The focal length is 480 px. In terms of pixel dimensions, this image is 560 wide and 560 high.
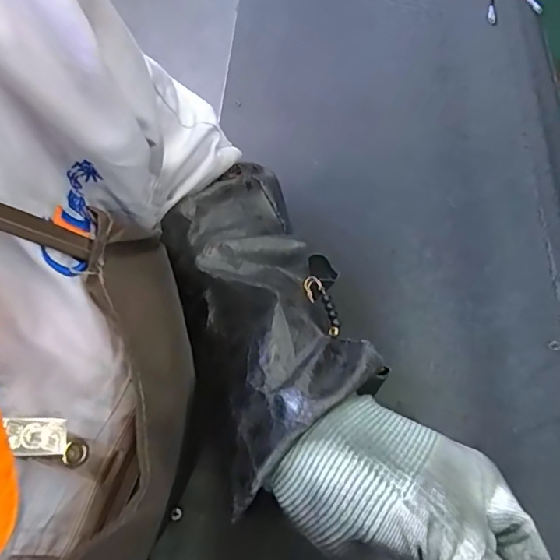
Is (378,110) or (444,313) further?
(378,110)

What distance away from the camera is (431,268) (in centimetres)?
40.2

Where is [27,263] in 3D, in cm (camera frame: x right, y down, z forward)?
(-9.0, -0.7, 18.1)

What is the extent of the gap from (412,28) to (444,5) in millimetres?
48

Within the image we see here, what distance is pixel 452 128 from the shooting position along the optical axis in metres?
0.453

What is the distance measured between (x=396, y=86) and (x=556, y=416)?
33.9 cm

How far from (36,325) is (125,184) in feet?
0.223

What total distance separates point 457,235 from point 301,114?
7.85 inches

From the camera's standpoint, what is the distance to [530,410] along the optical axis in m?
0.362

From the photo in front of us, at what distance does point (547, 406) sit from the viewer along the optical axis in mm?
362

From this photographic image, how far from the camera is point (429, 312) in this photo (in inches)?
15.39

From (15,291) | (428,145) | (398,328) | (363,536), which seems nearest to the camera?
(15,291)

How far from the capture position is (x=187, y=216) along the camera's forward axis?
295 mm

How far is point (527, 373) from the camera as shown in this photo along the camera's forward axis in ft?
1.215

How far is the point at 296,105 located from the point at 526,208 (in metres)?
0.246

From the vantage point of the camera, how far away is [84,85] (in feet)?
0.602

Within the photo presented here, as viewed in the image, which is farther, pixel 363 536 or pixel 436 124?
pixel 436 124

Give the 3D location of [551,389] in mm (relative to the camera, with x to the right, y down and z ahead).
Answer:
(206, 81, 366)

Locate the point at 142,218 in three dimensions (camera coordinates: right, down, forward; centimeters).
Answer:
(-6.6, -3.1, 24.1)

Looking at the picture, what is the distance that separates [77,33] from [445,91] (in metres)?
0.403

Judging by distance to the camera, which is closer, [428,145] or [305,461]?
[305,461]

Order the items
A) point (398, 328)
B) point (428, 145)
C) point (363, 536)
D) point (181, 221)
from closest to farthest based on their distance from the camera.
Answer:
point (363, 536) < point (181, 221) < point (398, 328) < point (428, 145)

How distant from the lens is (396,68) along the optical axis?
492 millimetres
